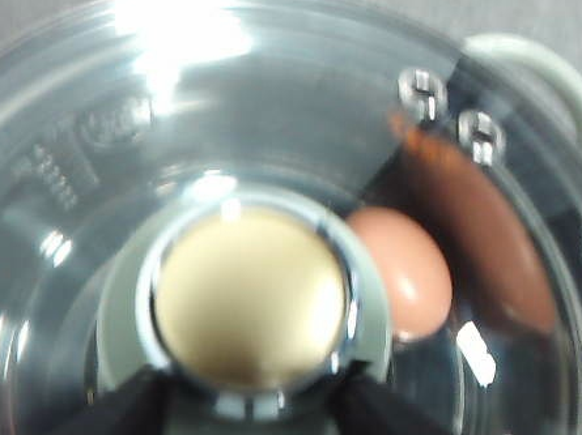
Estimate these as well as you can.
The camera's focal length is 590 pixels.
Would you say the brown egg at pixel <402, 274> is left or right of the gripper? Tell me briefly. Answer: Confirmed: right.
Along the line the hand is pointing, how far ahead of the fingertips does the brown egg at pixel <402, 274> lie, in centimeters? Tell me briefly. Answer: 9.2 centimetres ahead.
